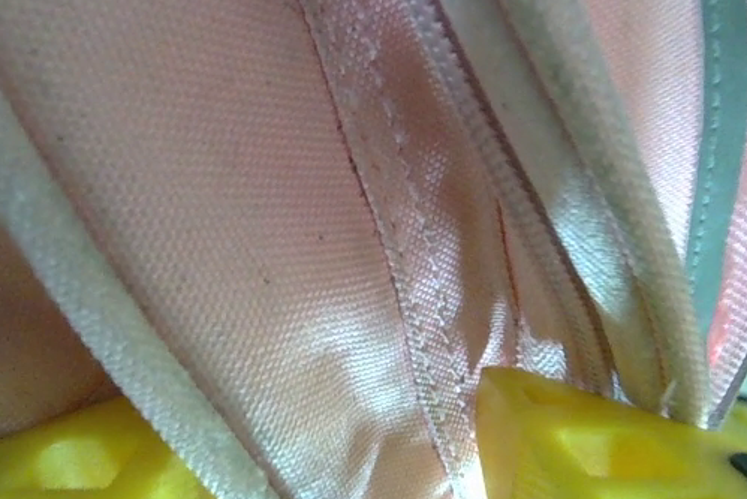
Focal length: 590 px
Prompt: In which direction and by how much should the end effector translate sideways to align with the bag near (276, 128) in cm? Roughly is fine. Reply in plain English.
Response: Approximately 1cm to the left.

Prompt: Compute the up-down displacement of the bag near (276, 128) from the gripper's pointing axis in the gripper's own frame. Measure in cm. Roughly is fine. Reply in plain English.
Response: Should be 5cm up.

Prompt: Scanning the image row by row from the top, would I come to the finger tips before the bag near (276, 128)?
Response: No.

